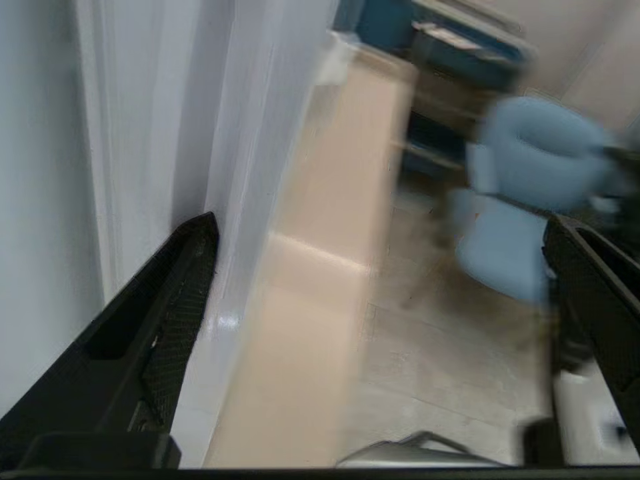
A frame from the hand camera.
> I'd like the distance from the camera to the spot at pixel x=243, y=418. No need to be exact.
About 0.3 m
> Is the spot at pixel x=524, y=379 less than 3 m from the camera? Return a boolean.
True
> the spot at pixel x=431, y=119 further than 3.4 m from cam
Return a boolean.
False
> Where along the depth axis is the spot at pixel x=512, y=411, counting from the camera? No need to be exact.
About 1.6 m
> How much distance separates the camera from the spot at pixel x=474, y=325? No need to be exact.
About 1.8 m
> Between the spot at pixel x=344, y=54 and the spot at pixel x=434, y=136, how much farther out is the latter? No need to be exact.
About 1.4 m
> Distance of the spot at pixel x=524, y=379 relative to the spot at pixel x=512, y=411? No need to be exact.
About 0.2 m
